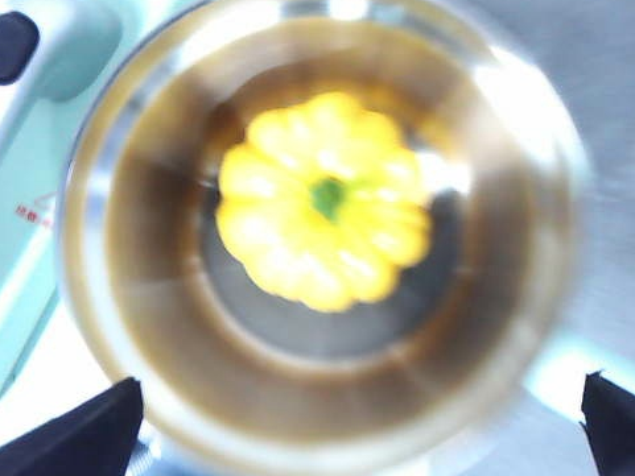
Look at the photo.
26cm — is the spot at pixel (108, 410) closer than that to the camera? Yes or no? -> yes
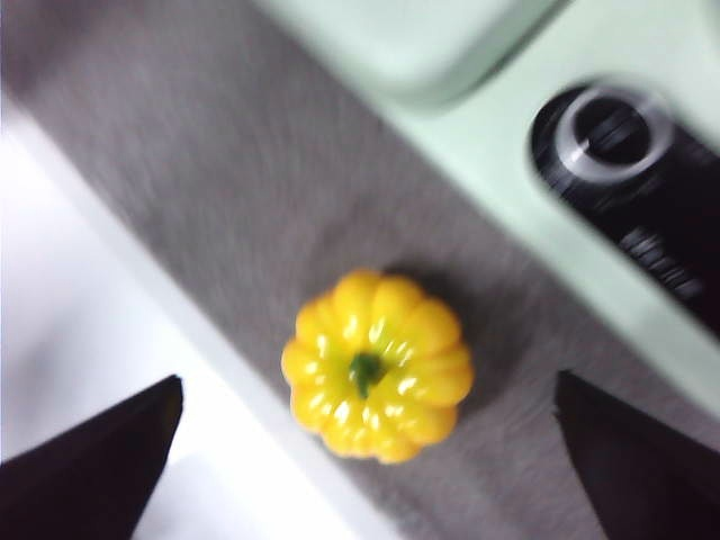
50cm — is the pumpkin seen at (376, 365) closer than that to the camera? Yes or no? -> yes
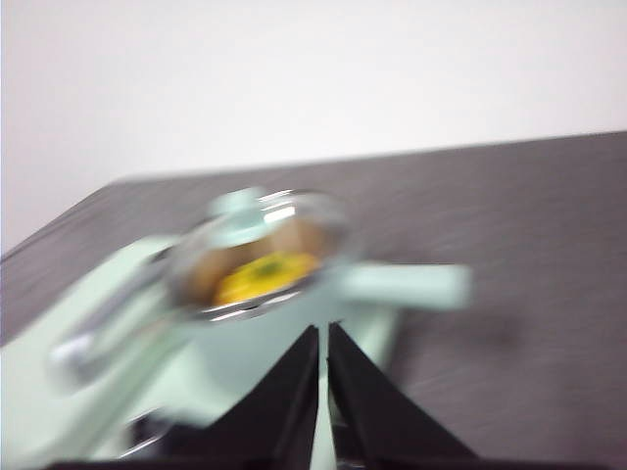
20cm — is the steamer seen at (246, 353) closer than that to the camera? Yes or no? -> no
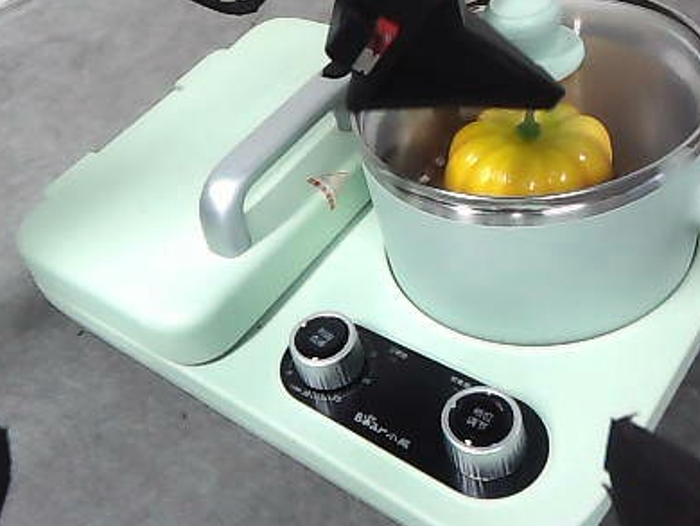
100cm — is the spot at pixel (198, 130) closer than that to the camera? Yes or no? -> yes
